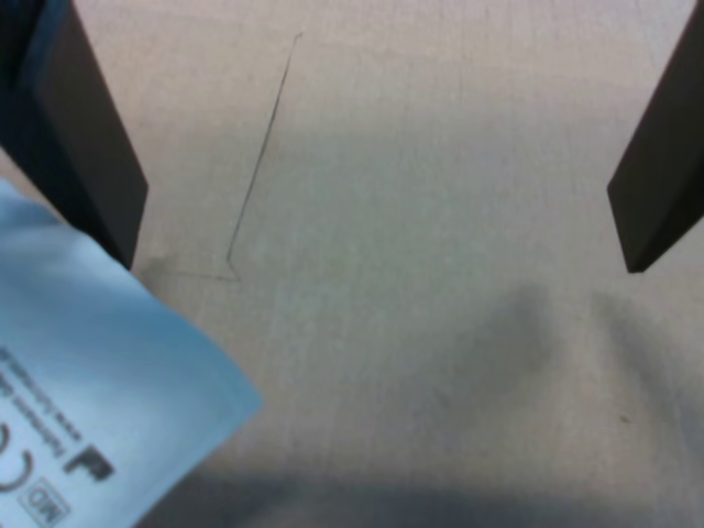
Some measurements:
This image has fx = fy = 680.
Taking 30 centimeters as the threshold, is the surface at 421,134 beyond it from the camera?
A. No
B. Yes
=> A
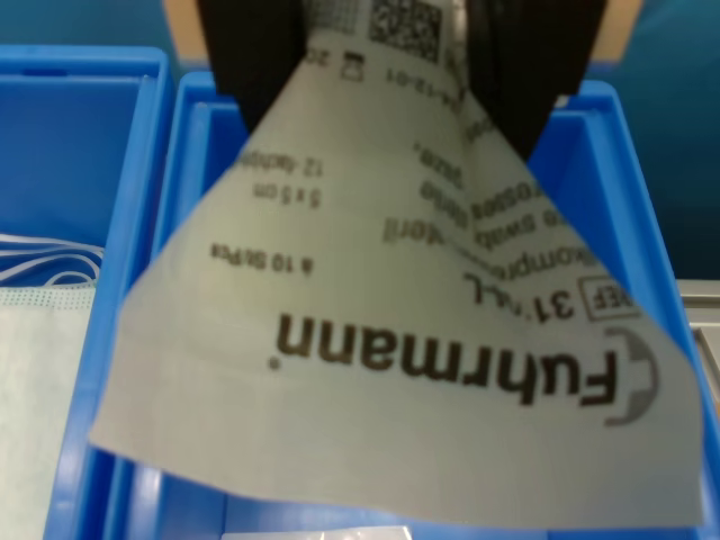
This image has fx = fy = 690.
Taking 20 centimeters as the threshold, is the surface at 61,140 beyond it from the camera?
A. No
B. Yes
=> B
